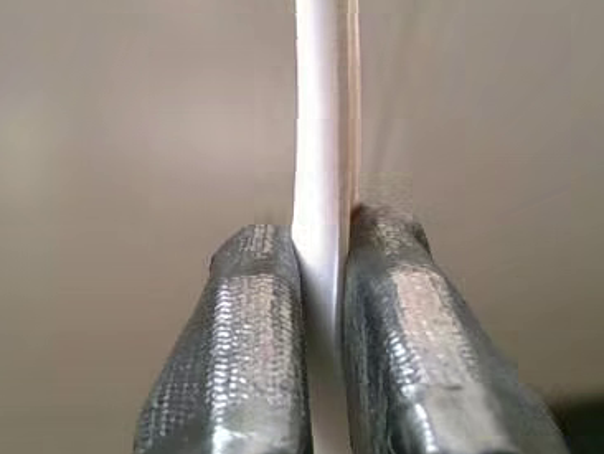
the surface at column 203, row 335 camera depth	68 mm
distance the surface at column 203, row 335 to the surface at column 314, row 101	31 mm
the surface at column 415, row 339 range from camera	66 mm
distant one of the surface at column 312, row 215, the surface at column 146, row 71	The surface at column 146, row 71
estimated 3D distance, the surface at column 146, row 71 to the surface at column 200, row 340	169 mm
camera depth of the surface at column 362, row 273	78 mm
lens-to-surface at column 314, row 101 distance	80 mm
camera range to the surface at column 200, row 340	67 mm
